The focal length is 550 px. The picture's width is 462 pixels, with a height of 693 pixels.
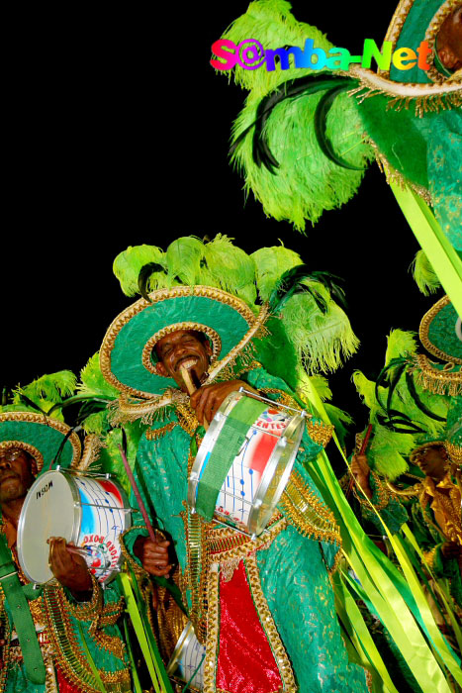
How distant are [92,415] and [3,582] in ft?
3.27

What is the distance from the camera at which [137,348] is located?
2.70m

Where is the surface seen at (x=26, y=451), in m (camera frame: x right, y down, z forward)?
(-1.28, 0.66, 3.44)

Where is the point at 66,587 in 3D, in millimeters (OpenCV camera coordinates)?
(-830, 1218, 2791)

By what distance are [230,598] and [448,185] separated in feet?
5.57

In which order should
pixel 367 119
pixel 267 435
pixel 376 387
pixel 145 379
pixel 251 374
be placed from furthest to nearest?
pixel 376 387
pixel 145 379
pixel 251 374
pixel 267 435
pixel 367 119

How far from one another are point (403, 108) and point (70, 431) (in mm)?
2516

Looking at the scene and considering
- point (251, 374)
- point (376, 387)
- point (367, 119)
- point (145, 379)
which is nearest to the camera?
point (367, 119)

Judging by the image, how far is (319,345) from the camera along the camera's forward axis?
2.54m

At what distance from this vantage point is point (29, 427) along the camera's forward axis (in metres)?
3.30

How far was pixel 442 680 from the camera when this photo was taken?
1.93 m

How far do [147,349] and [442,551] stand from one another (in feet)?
12.8

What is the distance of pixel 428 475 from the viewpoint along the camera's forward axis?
507 cm

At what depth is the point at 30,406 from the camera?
11.5 ft

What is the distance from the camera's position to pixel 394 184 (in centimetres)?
155

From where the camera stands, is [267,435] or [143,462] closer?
[267,435]

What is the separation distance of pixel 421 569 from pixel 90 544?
146 inches

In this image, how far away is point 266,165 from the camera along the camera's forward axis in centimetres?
168

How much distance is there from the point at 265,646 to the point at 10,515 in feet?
5.92

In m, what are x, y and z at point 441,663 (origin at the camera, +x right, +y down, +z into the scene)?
(0.96, 1.44, 2.51)

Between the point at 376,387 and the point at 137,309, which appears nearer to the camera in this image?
the point at 137,309

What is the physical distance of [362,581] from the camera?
2186mm
